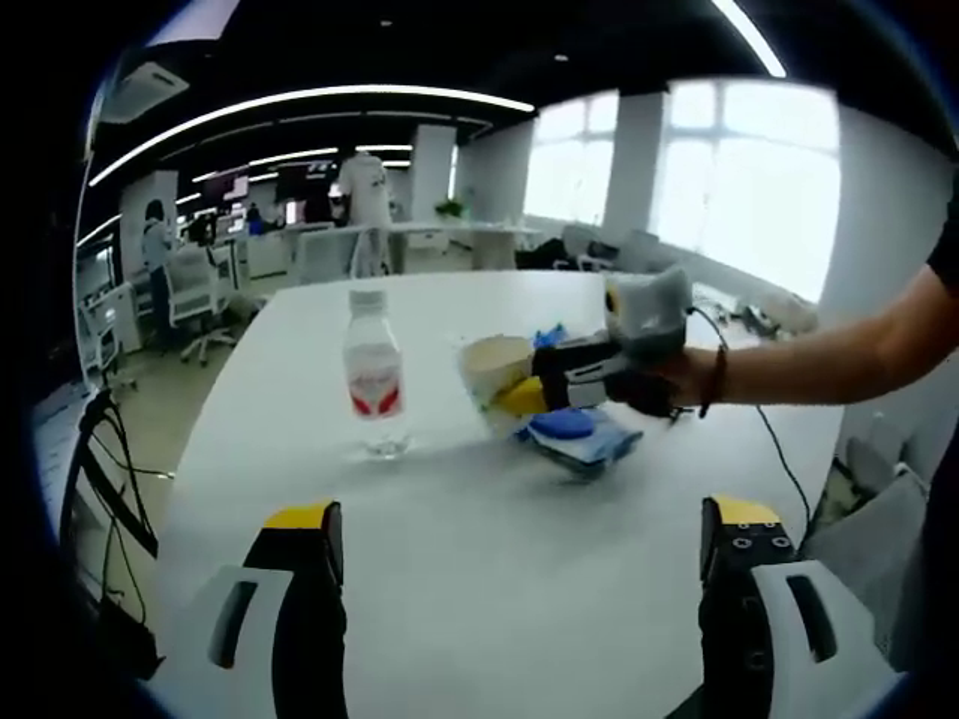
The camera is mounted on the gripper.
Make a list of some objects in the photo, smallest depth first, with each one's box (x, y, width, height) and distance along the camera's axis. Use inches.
1. clear plastic bottle: [343, 291, 66, 169]; 9.9 in
2. white office chair: [294, 229, 66, 56]; 52.8 in
3. white office chair: [614, 229, 60, 45]; 82.3 in
4. white office chair: [560, 223, 39, 35]; 116.6 in
5. green potted plant: [435, 198, 30, 22]; 131.8 in

